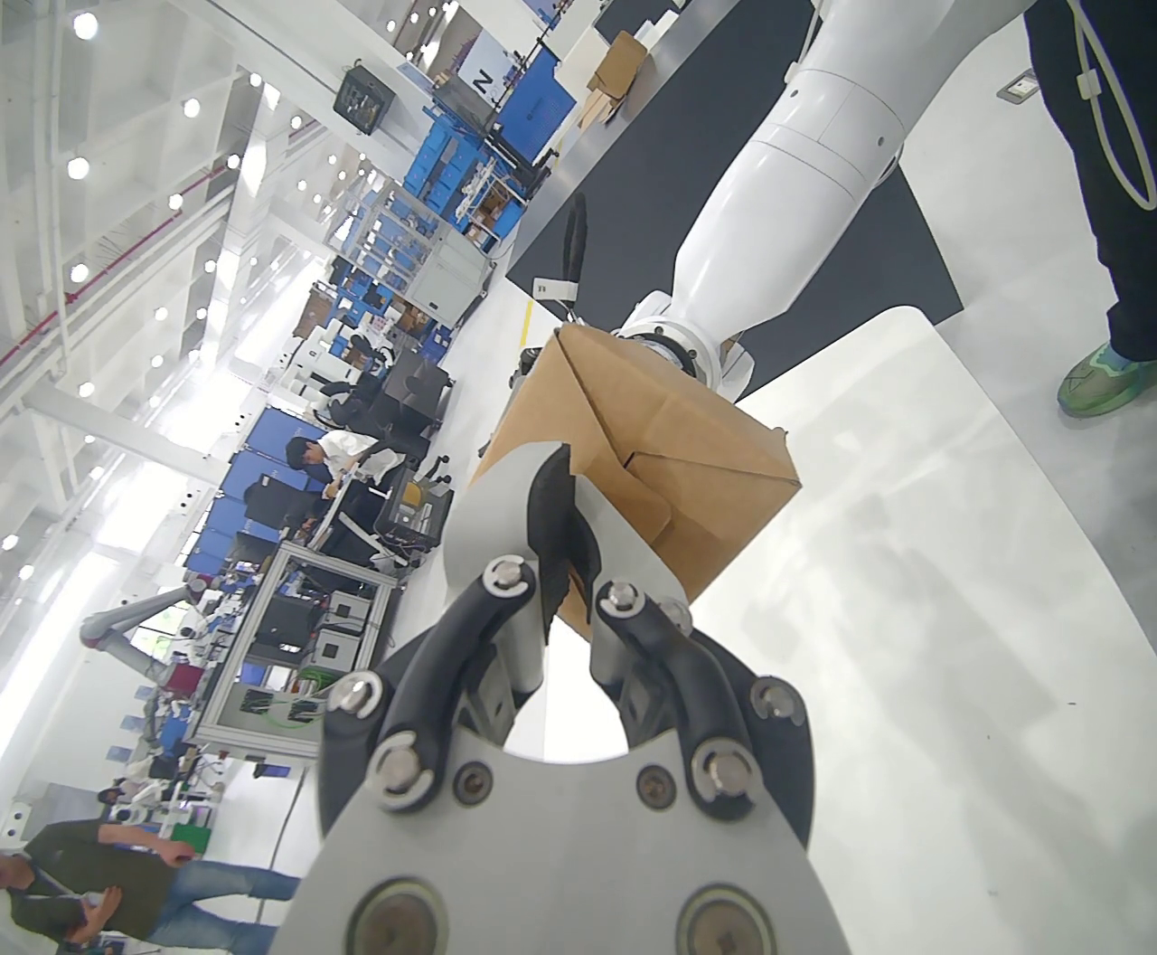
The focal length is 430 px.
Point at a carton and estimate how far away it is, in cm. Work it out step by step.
Pixel: (652, 437)
Opposite edges: (522, 387), (761, 529)
Apparent size = √((761 − 522)² + (529 − 387)²) = 278 px
Actual size ≈ 8.5 cm
Distance = focal length × actual size / apparent size = 430 × 8.5 / 278 = 13.1 cm
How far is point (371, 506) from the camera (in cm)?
320.6
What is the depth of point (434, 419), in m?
4.50
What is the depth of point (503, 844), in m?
0.05
